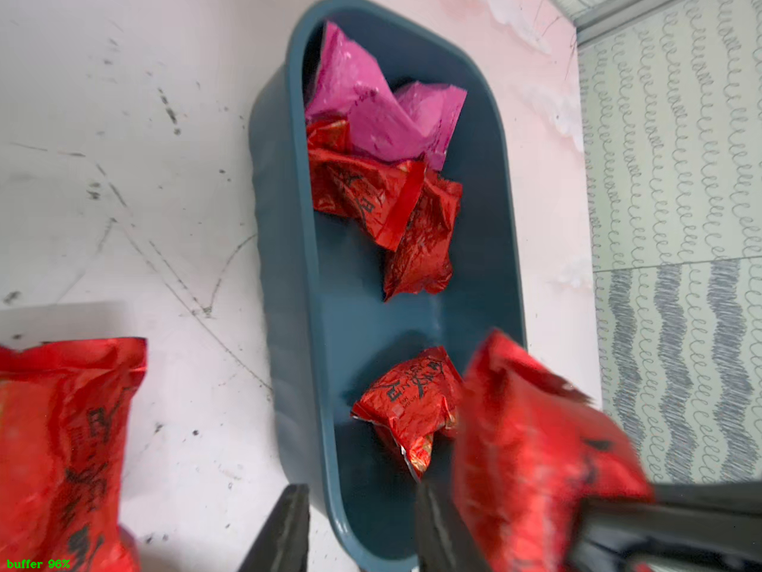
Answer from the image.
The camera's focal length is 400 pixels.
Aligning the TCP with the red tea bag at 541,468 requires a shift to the right.
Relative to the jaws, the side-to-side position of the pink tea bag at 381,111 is 0.9 centimeters right.
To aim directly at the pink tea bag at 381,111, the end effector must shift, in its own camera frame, up.
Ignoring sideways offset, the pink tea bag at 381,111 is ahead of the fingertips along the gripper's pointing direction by 15.5 centimeters.
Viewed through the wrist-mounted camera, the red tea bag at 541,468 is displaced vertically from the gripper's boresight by 1.0 centimeters up.
